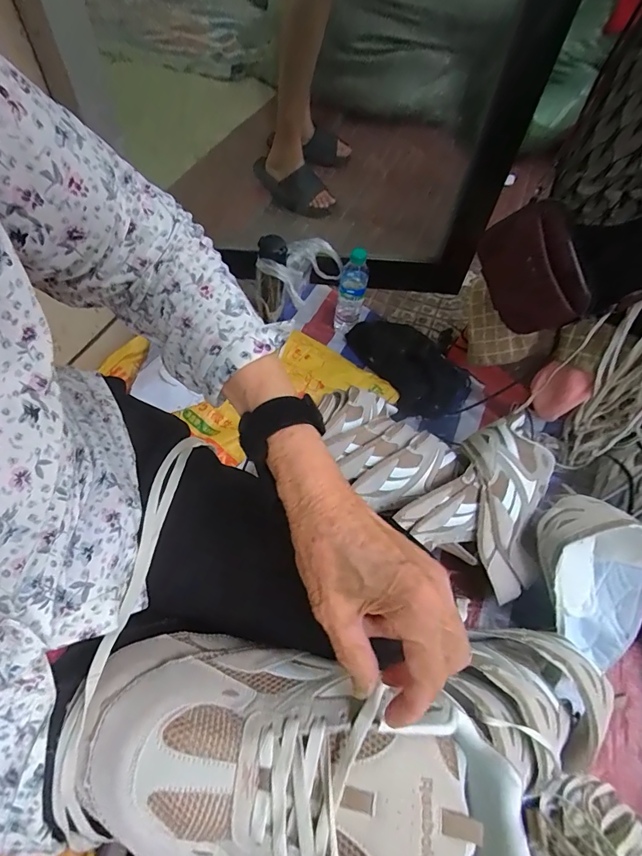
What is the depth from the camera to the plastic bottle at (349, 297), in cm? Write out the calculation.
Edges: (360, 247), (342, 336)
Physical size across the line of sight ~ 21.1 cm
Size in pixels = sqrt((360 - 342)**2 + (336 - 247)**2) = 91 px
Focal length ~ 420 px
Depth = focal length * physical size / size in pixels = 420 * 21.1 / 91 = 97.4 cm
